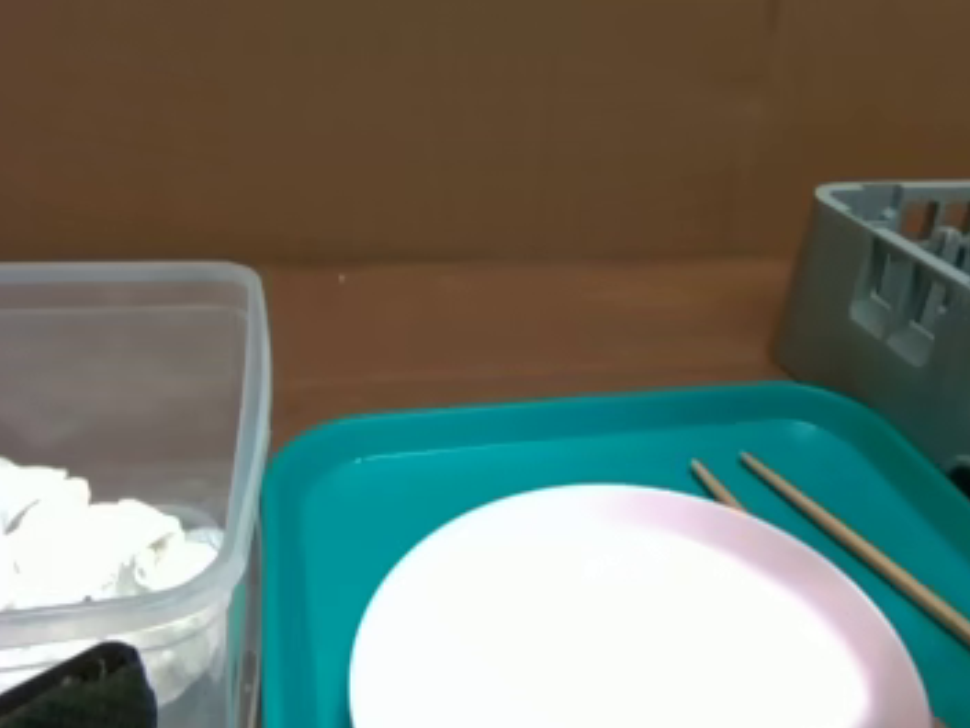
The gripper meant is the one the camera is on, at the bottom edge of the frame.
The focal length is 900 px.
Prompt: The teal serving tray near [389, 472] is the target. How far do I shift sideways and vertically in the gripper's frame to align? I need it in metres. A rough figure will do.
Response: It's 0.09 m left and 0.14 m down.

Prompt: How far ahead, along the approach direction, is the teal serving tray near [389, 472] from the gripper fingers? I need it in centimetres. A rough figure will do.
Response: Around 27 cm forward.

